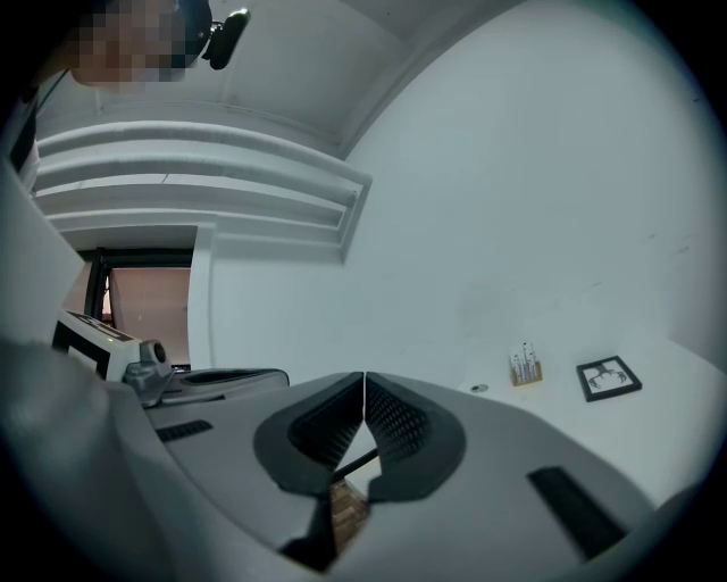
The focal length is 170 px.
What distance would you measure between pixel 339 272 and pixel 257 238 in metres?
0.599

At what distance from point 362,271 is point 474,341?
0.748m

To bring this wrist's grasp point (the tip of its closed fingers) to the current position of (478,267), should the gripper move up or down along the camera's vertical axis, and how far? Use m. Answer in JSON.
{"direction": "up", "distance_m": 0.133}

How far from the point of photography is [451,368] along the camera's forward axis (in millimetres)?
644

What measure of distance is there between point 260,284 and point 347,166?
0.860 meters

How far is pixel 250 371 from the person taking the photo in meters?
0.130

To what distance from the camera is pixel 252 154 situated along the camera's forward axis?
827 mm

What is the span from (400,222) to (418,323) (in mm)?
523

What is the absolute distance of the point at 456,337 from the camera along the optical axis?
25.10 inches

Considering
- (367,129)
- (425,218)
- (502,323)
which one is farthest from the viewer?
(367,129)

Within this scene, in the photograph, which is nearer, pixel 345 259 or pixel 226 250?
pixel 226 250

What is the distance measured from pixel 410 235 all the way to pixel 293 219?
33.45 inches

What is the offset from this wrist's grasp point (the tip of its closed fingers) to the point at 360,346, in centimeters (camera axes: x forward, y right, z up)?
(102.1, -2.8, -33.2)

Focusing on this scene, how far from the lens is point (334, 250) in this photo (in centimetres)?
128.2

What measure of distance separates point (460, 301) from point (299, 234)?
1.082 m

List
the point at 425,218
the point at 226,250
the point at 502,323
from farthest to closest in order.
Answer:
the point at 226,250, the point at 425,218, the point at 502,323

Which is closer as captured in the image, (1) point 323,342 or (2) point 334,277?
(1) point 323,342

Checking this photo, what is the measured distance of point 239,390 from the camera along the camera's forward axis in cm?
9.5

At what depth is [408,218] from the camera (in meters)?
0.817

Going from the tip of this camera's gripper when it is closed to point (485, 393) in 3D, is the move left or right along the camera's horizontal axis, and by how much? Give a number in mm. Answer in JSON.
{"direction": "right", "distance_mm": 393}

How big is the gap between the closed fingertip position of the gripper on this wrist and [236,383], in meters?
0.089

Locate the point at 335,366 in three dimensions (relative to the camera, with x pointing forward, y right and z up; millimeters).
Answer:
(1003, -186, -479)

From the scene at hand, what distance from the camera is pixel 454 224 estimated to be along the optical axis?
2.079 ft

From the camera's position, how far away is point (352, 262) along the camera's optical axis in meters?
1.193

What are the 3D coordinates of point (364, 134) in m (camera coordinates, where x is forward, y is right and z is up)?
(1.082, -0.014, 1.217)

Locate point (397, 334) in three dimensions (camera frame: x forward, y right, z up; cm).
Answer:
(88.5, 16.6, -24.1)
